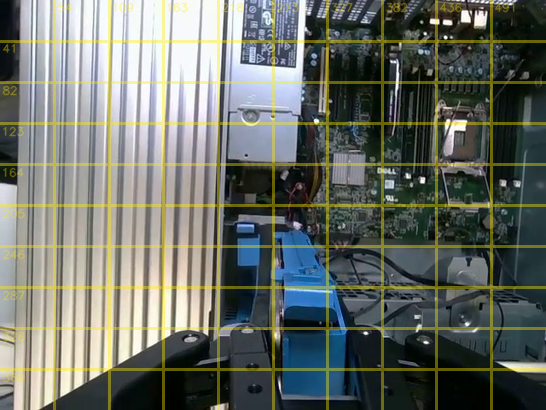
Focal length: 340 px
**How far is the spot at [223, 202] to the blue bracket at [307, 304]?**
19.8cm

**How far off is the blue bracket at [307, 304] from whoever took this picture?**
11.4cm

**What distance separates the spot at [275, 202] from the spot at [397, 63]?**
21.2cm

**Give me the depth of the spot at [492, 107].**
45.9cm

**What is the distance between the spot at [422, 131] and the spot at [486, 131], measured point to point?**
9.3cm

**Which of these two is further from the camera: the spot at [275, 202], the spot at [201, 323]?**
the spot at [201, 323]

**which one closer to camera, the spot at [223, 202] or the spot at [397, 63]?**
the spot at [223, 202]

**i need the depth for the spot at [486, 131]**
46.1cm

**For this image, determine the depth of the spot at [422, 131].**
45.2cm

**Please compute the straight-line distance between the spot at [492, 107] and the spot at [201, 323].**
50.5cm

